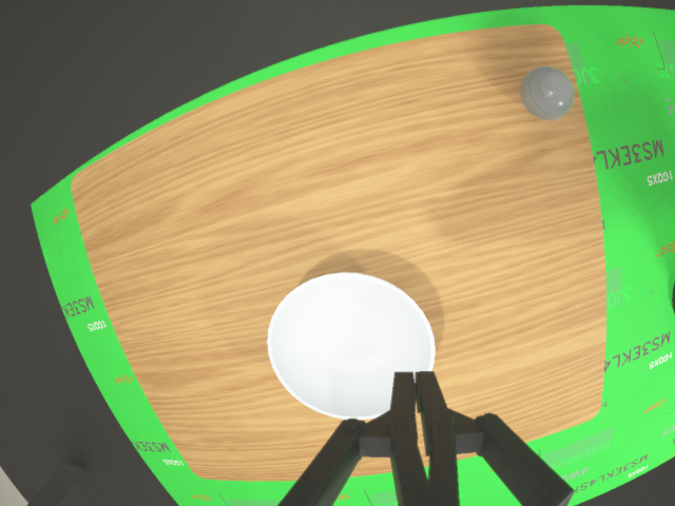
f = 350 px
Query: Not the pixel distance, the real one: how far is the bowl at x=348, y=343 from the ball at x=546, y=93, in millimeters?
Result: 252 millimeters
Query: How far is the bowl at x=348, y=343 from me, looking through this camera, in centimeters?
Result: 29.3 centimeters
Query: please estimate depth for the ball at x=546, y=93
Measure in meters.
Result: 0.192 meters
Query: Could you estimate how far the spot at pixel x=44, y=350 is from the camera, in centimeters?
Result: 124.2 centimeters
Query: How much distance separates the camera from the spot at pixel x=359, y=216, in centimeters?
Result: 27.2 centimeters
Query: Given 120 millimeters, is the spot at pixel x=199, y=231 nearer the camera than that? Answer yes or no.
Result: no
